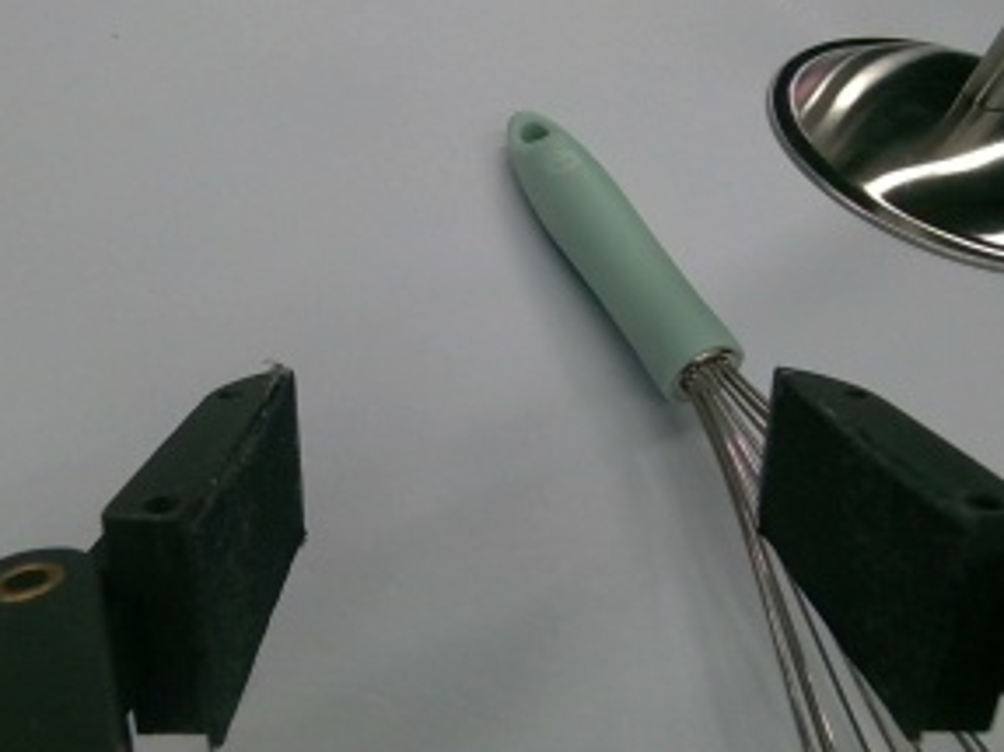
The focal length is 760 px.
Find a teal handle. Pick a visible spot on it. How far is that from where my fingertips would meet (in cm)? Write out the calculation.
Where the fingertips would meet: pixel (523, 421), depth ≈ 11.2 cm
Teal handle: pixel (673, 330), depth ≈ 18.5 cm
Forward = object depth - fingertip depth = 18.5 - 11.2 = 7.3 cm
Right of the fingertips ≈ 4.4 cm
Down from the fingertips ≈ -1.8 cm
Distance = sqrt(forward^2 + right^2 + down^2) = sqrt(7.3^2 + 4.4^2 + (-1.8)^2) = 8.7 cm
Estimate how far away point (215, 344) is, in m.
0.204
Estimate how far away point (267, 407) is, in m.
0.089
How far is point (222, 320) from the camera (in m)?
0.210
